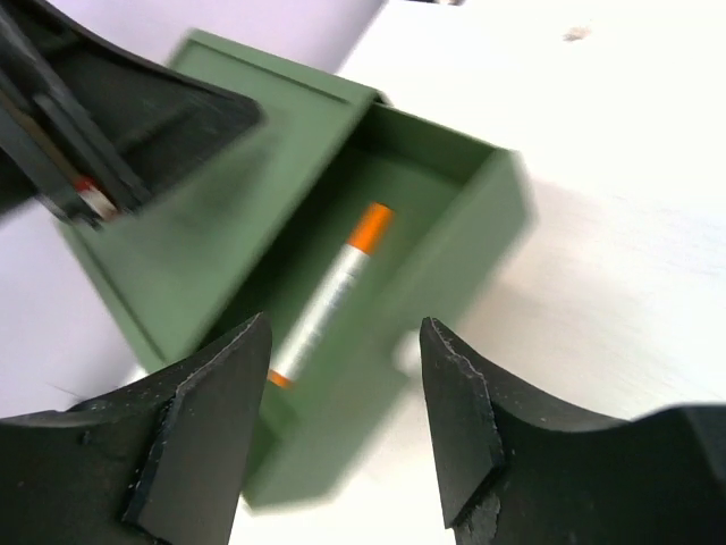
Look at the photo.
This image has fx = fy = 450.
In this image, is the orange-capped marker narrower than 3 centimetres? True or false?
True
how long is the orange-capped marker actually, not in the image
12.6 centimetres
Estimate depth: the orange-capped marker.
26.6 centimetres
